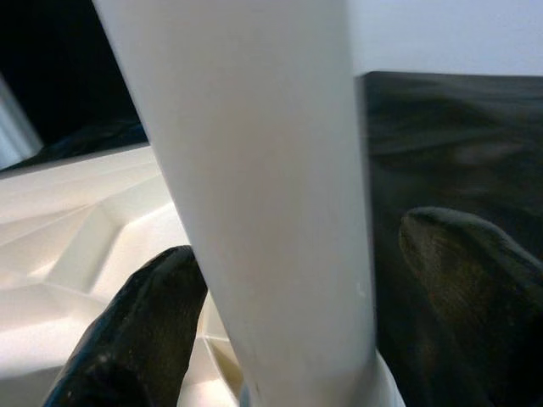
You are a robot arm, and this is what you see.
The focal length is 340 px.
Between the spot at pixel [474, 365] and the spot at pixel [479, 228], how far is it?
A: 0.7 cm
B: 5.9 cm
C: 1.4 cm
D: 2.9 cm

D

Can you tell if the spot at pixel [496, 259] is more than 10 cm away from the camera?
A: No
B: Yes

A

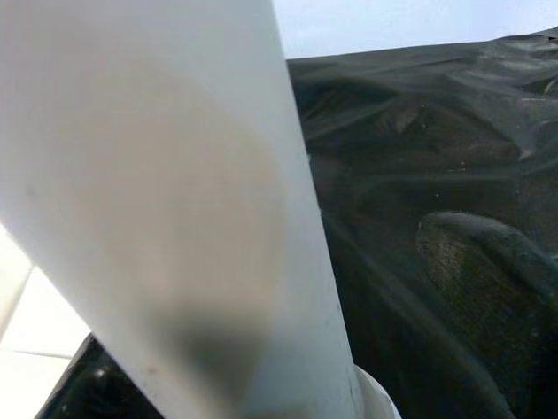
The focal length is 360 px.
Between the spot at pixel [514, 245] and the spot at pixel [541, 303], how far is it?
A: 1.4 cm
B: 2.4 cm

A

Can you tell if the spot at pixel [493, 273] is more than 5 cm away from the camera?
A: No
B: Yes

B

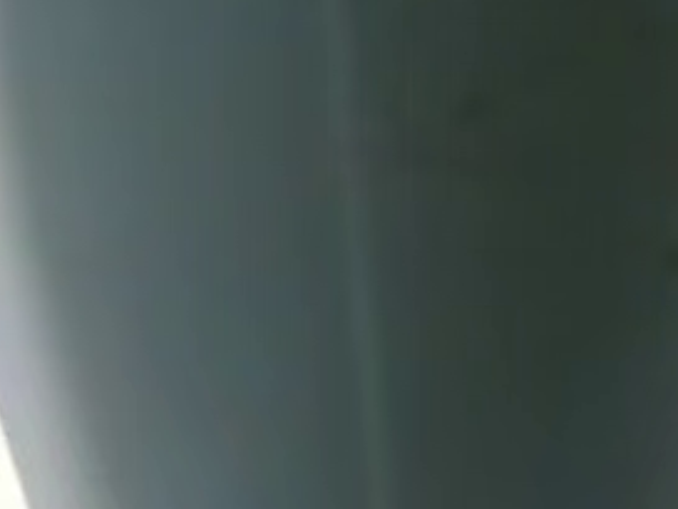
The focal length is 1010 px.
Between the spot at pixel [16, 63] and the spot at pixel [510, 261], how far is it?
A: 5.4 cm
B: 2.6 cm
C: 1.3 cm

B

Can you tell if the spot at pixel [194, 445] is more than 12 cm away from the camera?
A: Yes
B: No

B

